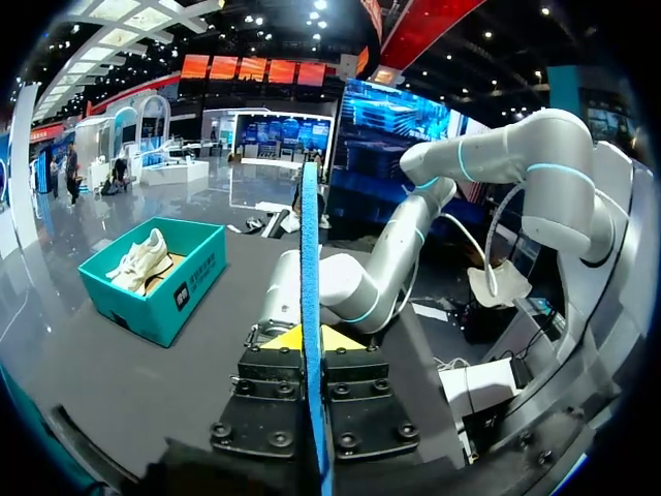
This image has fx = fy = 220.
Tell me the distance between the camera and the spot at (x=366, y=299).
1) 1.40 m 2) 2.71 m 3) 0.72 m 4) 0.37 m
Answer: 4) 0.37 m
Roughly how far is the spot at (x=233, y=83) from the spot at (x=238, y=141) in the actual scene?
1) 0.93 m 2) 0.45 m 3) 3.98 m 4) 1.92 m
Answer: 4) 1.92 m
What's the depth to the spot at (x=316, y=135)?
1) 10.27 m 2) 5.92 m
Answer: 2) 5.92 m
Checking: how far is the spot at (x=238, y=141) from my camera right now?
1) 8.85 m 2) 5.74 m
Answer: 2) 5.74 m
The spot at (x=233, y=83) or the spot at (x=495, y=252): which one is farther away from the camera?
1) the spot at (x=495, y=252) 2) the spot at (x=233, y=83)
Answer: 2) the spot at (x=233, y=83)
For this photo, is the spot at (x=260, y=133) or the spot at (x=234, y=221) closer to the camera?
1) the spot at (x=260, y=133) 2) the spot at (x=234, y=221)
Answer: 2) the spot at (x=234, y=221)
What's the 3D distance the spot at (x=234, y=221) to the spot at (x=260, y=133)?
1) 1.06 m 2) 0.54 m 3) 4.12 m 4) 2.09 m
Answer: 3) 4.12 m
